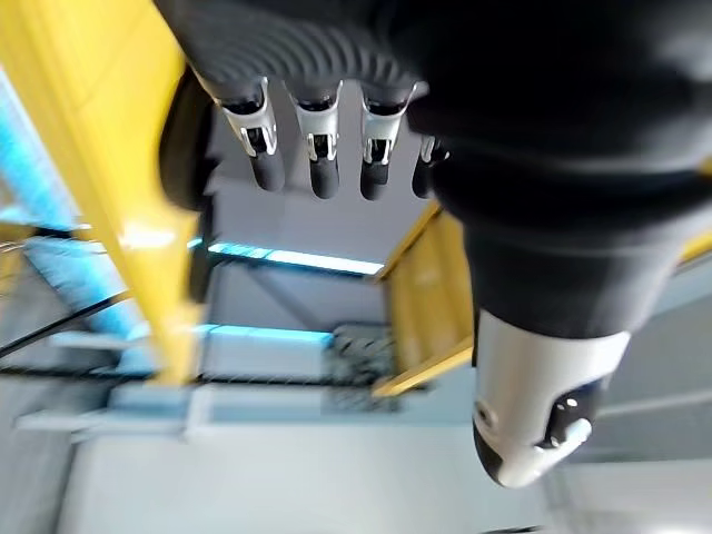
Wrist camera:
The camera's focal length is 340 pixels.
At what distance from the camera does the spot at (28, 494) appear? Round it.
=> About 1.40 metres.
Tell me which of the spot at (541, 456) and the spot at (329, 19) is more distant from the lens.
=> The spot at (541, 456).
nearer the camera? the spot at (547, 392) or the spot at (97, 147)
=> The spot at (547, 392).
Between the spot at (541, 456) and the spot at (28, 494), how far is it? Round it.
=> About 2.18 metres.
